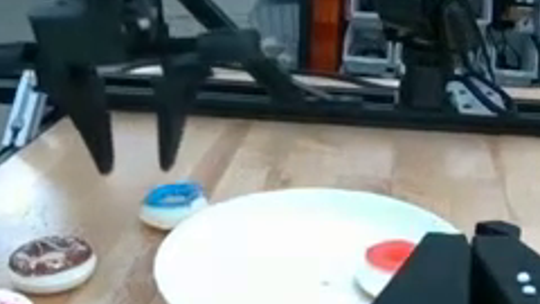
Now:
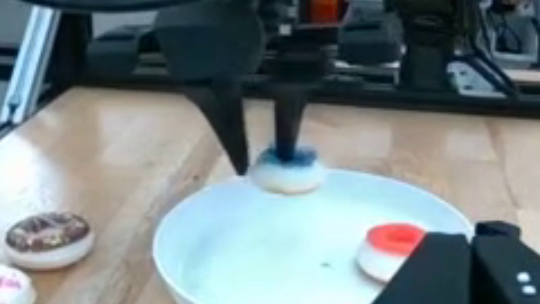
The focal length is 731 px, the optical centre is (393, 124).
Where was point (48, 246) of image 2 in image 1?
[51, 270]
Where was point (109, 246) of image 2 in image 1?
[111, 269]
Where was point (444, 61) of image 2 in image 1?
[443, 80]
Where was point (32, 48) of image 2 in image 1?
hidden
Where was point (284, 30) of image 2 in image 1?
moved
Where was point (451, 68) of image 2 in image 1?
[450, 87]
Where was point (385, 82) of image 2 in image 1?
[385, 102]
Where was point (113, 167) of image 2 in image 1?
[115, 191]
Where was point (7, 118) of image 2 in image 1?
[10, 141]
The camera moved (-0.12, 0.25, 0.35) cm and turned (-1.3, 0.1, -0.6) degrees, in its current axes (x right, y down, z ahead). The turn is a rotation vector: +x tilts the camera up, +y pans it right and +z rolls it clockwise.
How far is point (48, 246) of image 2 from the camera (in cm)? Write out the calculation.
In image 1: (51, 270)
Lens distortion: small
Without the rotation = (51, 270) rotated by (1.3, -0.1, 0.6) degrees = (49, 249)
Disparity in y = 249 − 246 = 3 px, too small to triangulate
Depth by eye ≈ 42.0 cm
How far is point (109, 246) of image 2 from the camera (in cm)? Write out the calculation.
In image 1: (111, 269)
Lens distortion: small
Without the rotation = (111, 269) rotated by (1.3, -0.1, 0.6) degrees = (109, 249)
Disparity in y = 249 − 246 = 3 px, too small to triangulate
Depth by eye ≈ 44.9 cm
